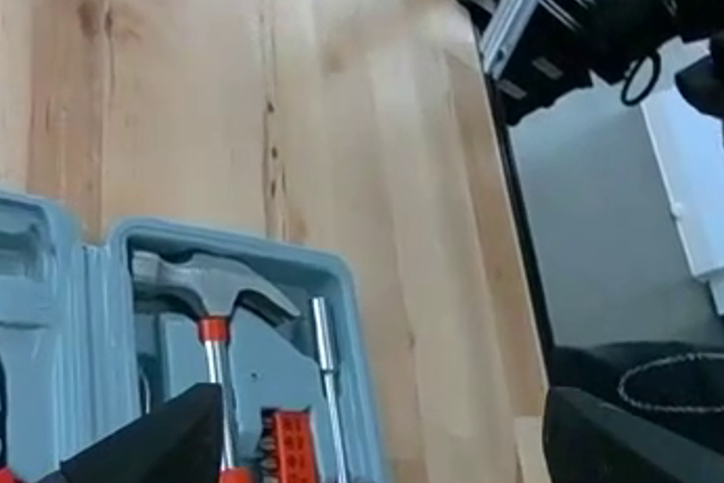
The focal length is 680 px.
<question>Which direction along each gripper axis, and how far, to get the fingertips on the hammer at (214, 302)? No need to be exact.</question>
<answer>left 51 mm, down 35 mm and forward 146 mm</answer>
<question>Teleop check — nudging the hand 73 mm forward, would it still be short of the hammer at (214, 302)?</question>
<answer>yes</answer>
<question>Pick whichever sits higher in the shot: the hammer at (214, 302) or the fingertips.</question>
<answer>the hammer at (214, 302)</answer>
